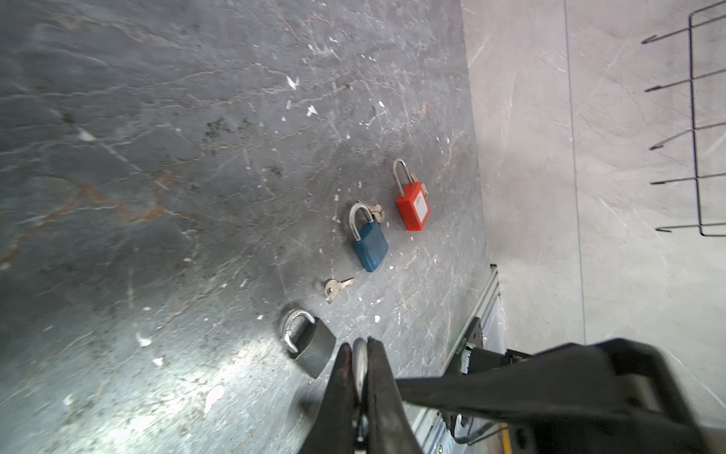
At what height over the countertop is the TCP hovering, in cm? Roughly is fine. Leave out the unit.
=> 10
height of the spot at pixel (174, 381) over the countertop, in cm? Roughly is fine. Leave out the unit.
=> 0
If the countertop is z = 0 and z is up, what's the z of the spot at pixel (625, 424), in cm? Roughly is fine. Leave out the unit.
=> 18
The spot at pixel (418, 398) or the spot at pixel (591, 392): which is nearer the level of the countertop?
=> spot at pixel (418, 398)
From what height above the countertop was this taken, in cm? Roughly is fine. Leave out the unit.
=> 17
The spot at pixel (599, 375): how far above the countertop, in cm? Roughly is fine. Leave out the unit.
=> 17
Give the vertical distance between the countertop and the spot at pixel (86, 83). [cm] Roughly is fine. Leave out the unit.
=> 0
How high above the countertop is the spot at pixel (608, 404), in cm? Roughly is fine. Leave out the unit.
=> 17
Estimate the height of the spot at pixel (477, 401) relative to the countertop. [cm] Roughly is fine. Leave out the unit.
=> 14
